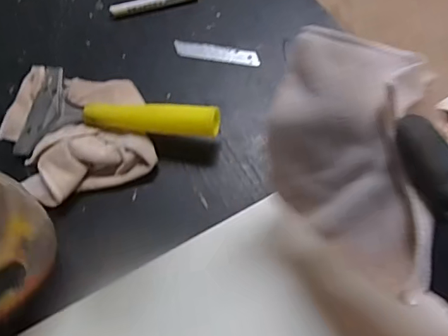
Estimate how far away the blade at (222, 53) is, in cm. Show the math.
Edges: (174, 47), (259, 59)
Physical size ≈ 10.1 cm
Size in the image = √((259 - 174)² + (59 - 47)²) = 86 px
Focal length ≈ 450 px
Depth = focal length × physical size / size in the image = 450 × 10.1 / 86 = 52.8 cm
